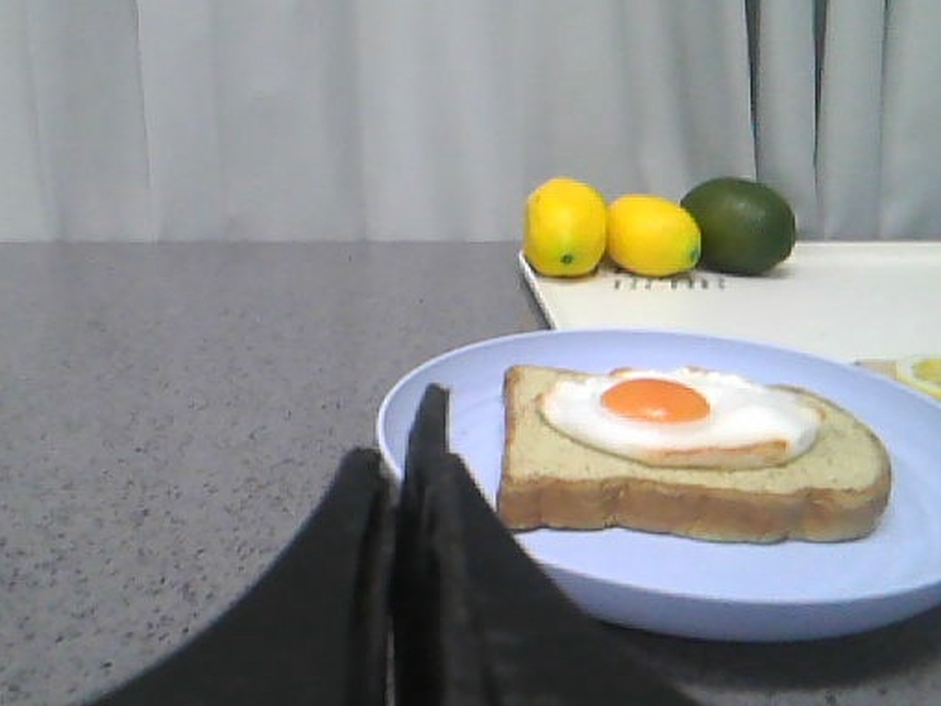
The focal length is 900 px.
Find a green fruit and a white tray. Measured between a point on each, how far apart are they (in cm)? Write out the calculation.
Green fruit: at (745, 220), depth ≈ 64.2 cm
White tray: at (843, 300), depth ≈ 60.6 cm
Difference in the image plane ≈ 7.6 cm
Depth difference = 64.2 − 60.6 = 3.6 cm
Total distance = √(difference in the image plane² + depth difference²) = √(7.6² + 3.6²) = 8.4 cm
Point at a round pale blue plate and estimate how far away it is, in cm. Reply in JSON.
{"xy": [938, 536], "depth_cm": 31.1}
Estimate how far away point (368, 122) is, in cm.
76.9
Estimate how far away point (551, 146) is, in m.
0.78
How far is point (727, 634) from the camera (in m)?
0.25
